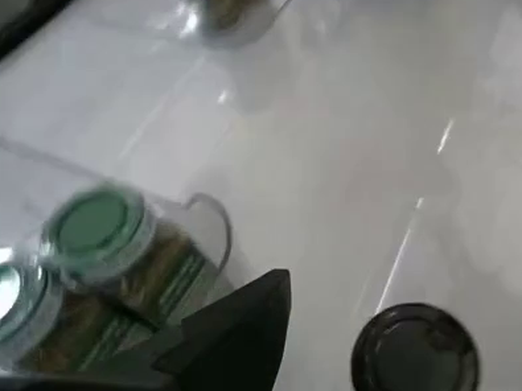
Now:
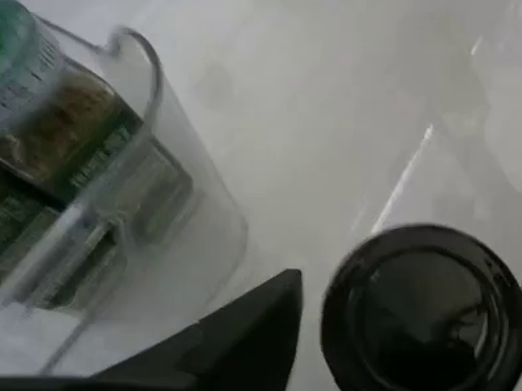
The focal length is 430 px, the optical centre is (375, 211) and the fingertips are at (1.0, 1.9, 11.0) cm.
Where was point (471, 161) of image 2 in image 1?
[447, 244]
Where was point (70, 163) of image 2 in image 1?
[156, 288]
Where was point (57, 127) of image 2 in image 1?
[150, 264]
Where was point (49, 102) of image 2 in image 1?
[148, 249]
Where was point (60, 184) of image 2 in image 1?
[150, 304]
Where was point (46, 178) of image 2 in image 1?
[141, 302]
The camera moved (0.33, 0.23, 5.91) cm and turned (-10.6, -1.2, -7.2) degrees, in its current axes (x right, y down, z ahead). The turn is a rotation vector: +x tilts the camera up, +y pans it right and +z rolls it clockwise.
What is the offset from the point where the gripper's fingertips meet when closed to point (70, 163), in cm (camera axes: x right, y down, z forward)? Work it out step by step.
Match in image 1: (156, 288)
Lens distortion: small
Corrected for the turn = (156, 288) rotated by (10.6, 1.2, 7.2) degrees = (167, 181)
Shift in x = 167 - 70 = 97 px
Pixels from centre = 167 - 375 = -208 px
Depth = (focal length * move right - pixels from centre * move ahead) / shift = (430 * 0.33 - (-208) * 5.91) / 97 = (141.9 - (-1229.28)) / 97 = 1371.18 / 97 = 14.1 cm
Right of the camera = (x - centre x) * depth / focal length = (70 - 375) * 14.1 / 430 = -10.0 cm
Down from the camera = (y - centre y) * depth / focal length = (163 - 211) * 14.1 / 430 = -1.6 cm
Offset = (right, down, depth) - fingertips = (-10.0, -1.6, 14.1) - (1.0, 1.9, 11.0) = (-11.0, -3.5, 3.1) cm
Is that point where the fingertips would close? no
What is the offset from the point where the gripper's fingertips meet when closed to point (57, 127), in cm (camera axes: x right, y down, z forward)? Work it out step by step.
Match in image 1: (150, 264)
Lens distortion: small
Corrected for the turn = (150, 264) rotated by (10.6, 1.2, 7.2) degrees = (161, 156)
Shift in x = 161 - 57 = 104 px
Pixels from centre = 161 - 375 = -214 px
Depth = (focal length * move right - pixels from centre * move ahead) / shift = (430 * 0.33 - (-214) * 5.91) / 104 = (141.9 - (-1264.74)) / 104 = 1406.64 / 104 = 13.5 cm
Right of the camera = (x - centre x) * depth / focal length = (57 - 375) * 13.5 / 430 = -10.0 cm
Down from the camera = (y - centre y) * depth / focal length = (127 - 211) * 13.5 / 430 = -2.6 cm
Offset = (right, down, depth) - fingertips = (-10.0, -2.6, 13.5) - (1.0, 1.9, 11.0) = (-11.0, -4.5, 2.5) cm
Is that point where the fingertips would close? no
